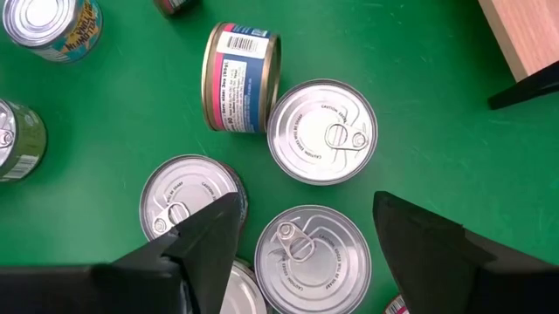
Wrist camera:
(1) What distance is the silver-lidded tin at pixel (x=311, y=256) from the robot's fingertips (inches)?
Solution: approximately 4.6 in
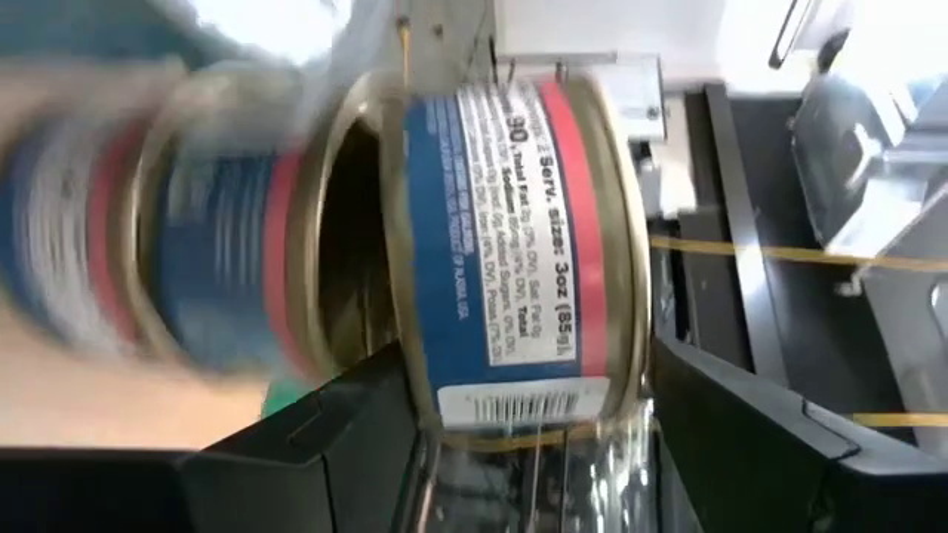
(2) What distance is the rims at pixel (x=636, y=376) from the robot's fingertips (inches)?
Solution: approximately 1.0 in
